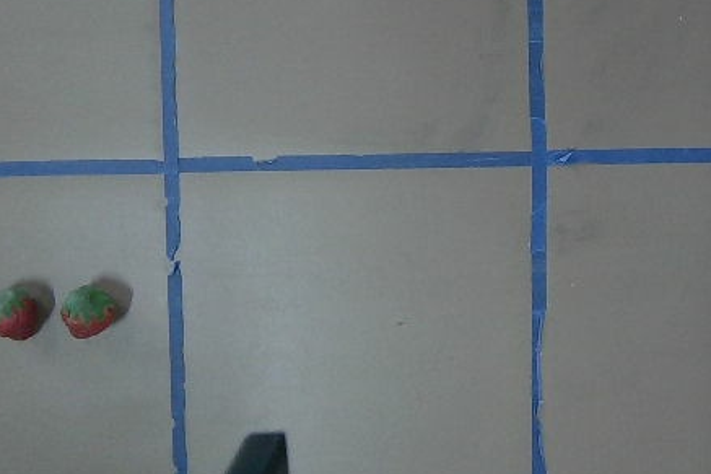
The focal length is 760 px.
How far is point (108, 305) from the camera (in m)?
0.491
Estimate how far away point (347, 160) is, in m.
0.502
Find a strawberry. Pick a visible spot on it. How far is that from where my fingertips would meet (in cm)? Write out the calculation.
Where the fingertips would meet: at (514, 445), depth ≈ 16.0 cm
Strawberry: at (10, 316), depth ≈ 48.2 cm
Forward = object depth − fingertip depth = 48.2 − 16.0 = 32.2 cm
Right of the fingertips ≈ -29.7 cm
Down from the fingertips ≈ 3.4 cm
Straight-line distance = √(forward² + right² + down²) = √(32.2² + (-29.7)² + 3.4²) = 43.9 cm
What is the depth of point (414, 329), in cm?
50.7
